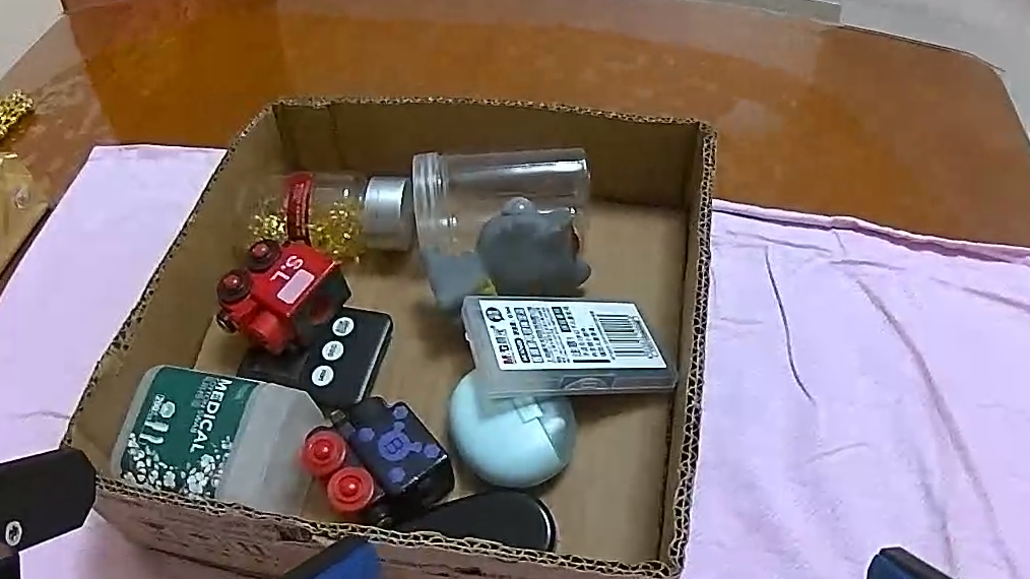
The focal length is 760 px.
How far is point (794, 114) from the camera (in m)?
0.510
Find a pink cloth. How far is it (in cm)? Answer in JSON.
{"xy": [907, 409], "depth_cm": 37.1}
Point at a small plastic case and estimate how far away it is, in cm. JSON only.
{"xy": [575, 343], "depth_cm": 32.8}
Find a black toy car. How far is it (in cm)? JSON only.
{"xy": [382, 454], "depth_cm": 29.2}
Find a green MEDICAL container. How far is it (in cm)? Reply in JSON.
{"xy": [195, 435], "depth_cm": 27.6}
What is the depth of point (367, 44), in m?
0.531
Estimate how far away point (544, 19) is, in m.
0.561
